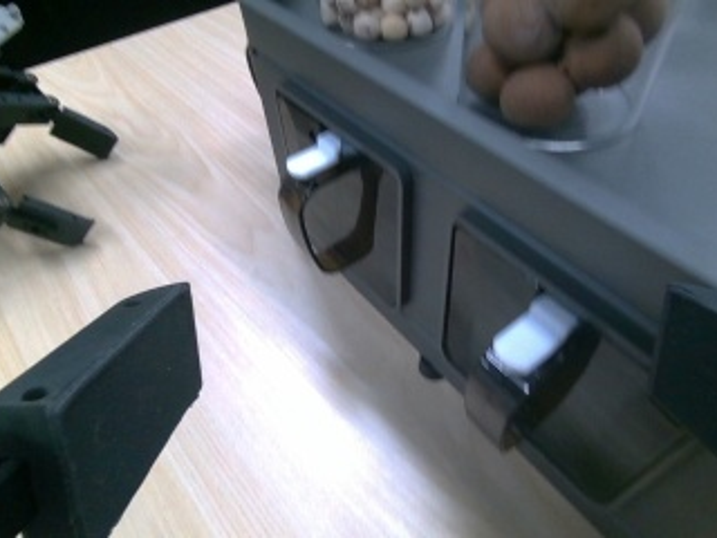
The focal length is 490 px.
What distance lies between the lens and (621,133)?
0.492ft

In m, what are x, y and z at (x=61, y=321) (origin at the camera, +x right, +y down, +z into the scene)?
(-0.157, 0.028, 0.265)

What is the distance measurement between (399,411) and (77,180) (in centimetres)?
28.3

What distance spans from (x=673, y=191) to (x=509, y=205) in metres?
0.05

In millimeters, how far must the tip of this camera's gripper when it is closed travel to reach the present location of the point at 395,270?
82

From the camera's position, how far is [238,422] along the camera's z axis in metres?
0.22

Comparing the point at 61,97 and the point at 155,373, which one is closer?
the point at 155,373

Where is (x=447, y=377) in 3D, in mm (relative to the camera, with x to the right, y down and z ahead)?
(39, 48, 213)

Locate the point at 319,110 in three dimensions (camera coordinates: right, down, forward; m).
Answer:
(-0.014, -0.058, 0.180)

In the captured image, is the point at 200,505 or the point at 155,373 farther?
the point at 200,505

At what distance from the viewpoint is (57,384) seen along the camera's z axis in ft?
0.20

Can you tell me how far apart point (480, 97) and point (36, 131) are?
384mm

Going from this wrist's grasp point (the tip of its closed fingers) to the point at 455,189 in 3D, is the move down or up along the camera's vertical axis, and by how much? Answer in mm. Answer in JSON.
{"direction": "up", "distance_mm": 30}

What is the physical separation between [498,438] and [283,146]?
163mm

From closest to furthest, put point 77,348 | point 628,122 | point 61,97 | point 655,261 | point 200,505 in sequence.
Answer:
1. point 77,348
2. point 655,261
3. point 628,122
4. point 200,505
5. point 61,97

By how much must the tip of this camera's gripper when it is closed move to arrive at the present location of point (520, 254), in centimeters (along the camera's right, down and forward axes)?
(2.9, -1.0, 1.4)

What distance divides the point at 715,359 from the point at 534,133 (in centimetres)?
9.6

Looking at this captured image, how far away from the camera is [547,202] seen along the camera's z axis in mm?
114

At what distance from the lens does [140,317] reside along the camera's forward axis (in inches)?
3.10

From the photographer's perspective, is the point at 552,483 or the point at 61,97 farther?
the point at 61,97

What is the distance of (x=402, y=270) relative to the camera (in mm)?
189

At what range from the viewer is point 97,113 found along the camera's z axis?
1.355 feet

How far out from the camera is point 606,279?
11.0 cm

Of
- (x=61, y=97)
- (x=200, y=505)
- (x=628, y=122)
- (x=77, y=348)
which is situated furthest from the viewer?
(x=61, y=97)

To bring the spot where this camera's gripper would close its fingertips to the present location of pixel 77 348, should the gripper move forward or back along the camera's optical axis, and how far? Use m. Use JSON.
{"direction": "back", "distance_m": 0.041}

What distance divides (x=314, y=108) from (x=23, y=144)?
31.5 centimetres

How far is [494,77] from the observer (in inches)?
5.82
